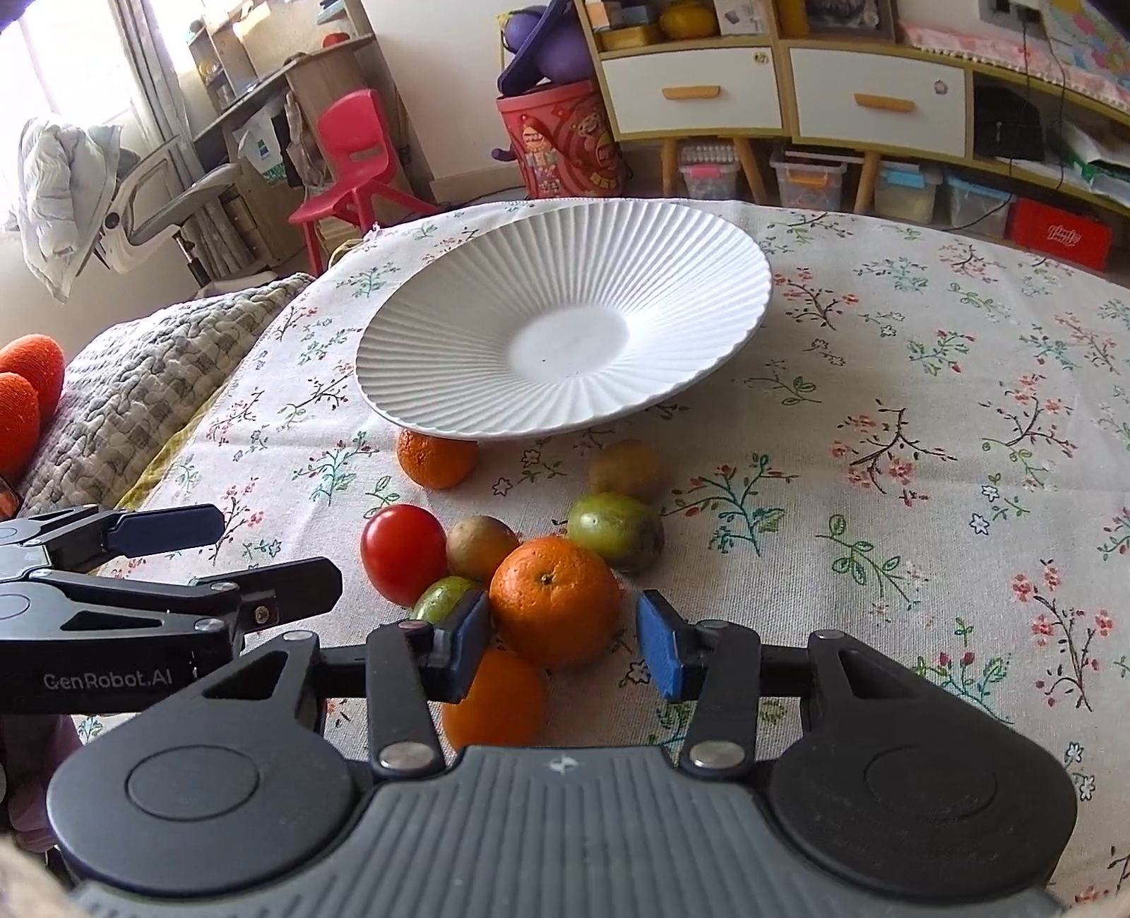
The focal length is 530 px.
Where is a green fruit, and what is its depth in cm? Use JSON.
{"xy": [618, 527], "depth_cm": 17.2}
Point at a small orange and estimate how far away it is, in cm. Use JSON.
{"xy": [555, 597], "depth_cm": 15.0}
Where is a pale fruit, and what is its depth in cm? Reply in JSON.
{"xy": [480, 543], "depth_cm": 18.3}
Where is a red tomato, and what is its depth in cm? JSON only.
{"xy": [402, 540], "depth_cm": 18.3}
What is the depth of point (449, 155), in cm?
144.4
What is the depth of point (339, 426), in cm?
28.3
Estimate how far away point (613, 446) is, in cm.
19.8
